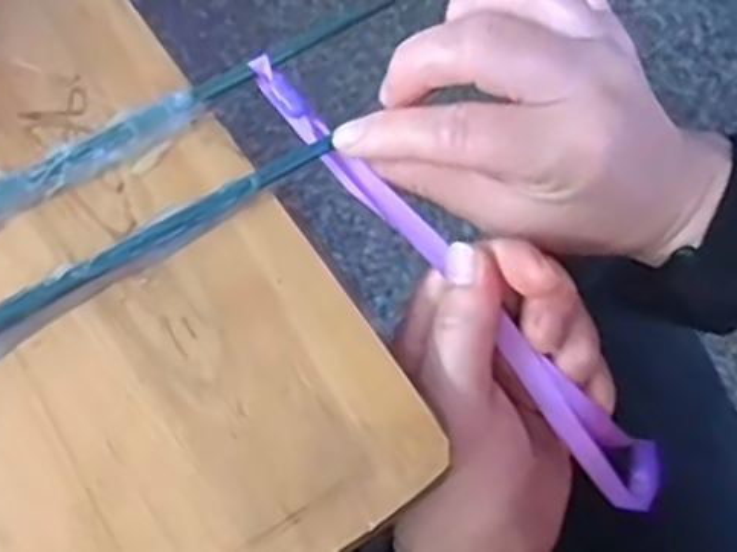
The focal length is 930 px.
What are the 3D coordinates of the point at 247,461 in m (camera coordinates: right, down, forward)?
(-0.038, 0.058, 0.292)

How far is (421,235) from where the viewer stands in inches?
13.32

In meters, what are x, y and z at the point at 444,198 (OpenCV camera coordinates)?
(0.028, -0.029, 0.345)

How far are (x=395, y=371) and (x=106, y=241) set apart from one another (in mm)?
110

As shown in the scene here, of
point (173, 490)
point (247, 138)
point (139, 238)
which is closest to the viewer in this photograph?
point (173, 490)

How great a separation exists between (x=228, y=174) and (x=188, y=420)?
90 mm

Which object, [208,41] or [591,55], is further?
[208,41]

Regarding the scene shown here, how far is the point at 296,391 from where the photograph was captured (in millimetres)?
303

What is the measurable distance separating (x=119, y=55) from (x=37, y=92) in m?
0.033

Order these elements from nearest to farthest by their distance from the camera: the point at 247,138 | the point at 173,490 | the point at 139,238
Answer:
1. the point at 173,490
2. the point at 139,238
3. the point at 247,138

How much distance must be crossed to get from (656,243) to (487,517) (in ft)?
0.402

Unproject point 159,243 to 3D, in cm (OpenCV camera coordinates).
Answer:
(-7.2, -1.1, 32.1)

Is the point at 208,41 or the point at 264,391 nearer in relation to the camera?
the point at 264,391

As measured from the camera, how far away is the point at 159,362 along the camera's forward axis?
0.305 m

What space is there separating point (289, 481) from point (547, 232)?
0.431 feet

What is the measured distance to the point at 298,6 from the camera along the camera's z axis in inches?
49.46

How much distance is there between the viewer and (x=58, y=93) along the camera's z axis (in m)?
0.348

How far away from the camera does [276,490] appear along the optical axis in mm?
289

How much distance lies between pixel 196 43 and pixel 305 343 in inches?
40.10

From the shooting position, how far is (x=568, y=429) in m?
0.339

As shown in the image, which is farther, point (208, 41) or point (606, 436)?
point (208, 41)

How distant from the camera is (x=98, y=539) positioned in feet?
0.923

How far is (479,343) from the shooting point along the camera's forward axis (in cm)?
32.4
